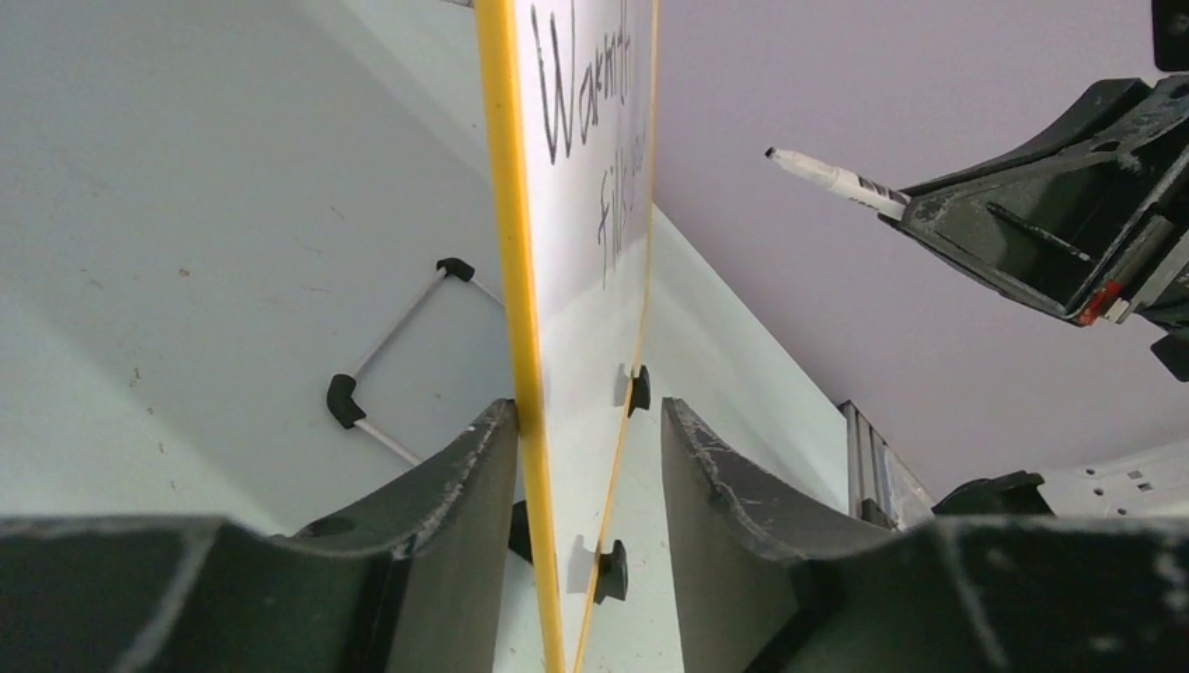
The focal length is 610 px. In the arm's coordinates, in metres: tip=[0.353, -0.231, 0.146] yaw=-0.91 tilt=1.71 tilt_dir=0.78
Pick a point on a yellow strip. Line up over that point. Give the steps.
Yellow strip: at (513, 230)
Spot straight below the gripper: (552, 448)
Offset right in the picture ~ -0.042 m
Offset up in the picture ~ 0.009 m
Picture right, in the arm's axes = (cos(yaw), sin(yaw)) = (cos(-0.91), sin(-0.91)) = (0.614, -0.790)
Picture up, in the arm's axes = (-sin(yaw), cos(yaw)) = (0.790, 0.614)
Move = offset right * picture right + offset up * picture up = -0.042 * (0.614, -0.790) + 0.009 * (0.790, 0.614) = (-0.019, 0.039) m
Goal = tip + move = (0.353, -0.231) + (-0.019, 0.039) = (0.334, -0.192) m
Length of the move = sqrt((-0.019)**2 + 0.039**2) = 0.043 m
Lined up before moving (within 0.02 m)? 0.043 >= 0.02, so no
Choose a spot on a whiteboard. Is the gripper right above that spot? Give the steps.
Whiteboard: at (567, 49)
Spot straight below the gripper: (552, 448)
Offset right in the picture ~ -0.050 m (measured parallel to the ground, though from here the point appears right of the landing spot)
Offset up in the picture ~ 0.056 m
Picture right, in the arm's axes = (cos(yaw), sin(yaw)) = (cos(-0.91), sin(-0.91)) = (0.614, -0.790)
Picture up, in the arm's axes = (-sin(yaw), cos(yaw)) = (0.790, 0.614)
Move = offset right * picture right + offset up * picture up = -0.050 * (0.614, -0.790) + 0.056 * (0.790, 0.614) = (0.014, 0.074) m
Goal = tip + move = (0.353, -0.231) + (0.014, 0.074) = (0.367, -0.157) m
Length of the move = sqrt(0.014**2 + 0.074**2) = 0.075 m
Lined up (within 0.02 m)? 0.075 >= 0.02, so no
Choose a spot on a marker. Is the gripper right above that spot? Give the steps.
Marker: at (844, 182)
Spot straight below the gripper: (552, 448)
Offset right in the picture ~ 0.081 m
Offset up in the picture ~ 0.132 m
Picture right, in the arm's axes = (cos(yaw), sin(yaw)) = (cos(-0.91), sin(-0.91)) = (0.614, -0.790)
Picture up, in the arm's axes = (-sin(yaw), cos(yaw)) = (0.790, 0.614)
Move = offset right * picture right + offset up * picture up = 0.081 * (0.614, -0.790) + 0.132 * (0.790, 0.614) = (0.154, 0.017) m
Goal = tip + move = (0.353, -0.231) + (0.154, 0.017) = (0.507, -0.214) m
Length of the move = sqrt(0.154**2 + 0.017**2) = 0.155 m
Lined up (within 0.02 m)? 0.155 >= 0.02, so no
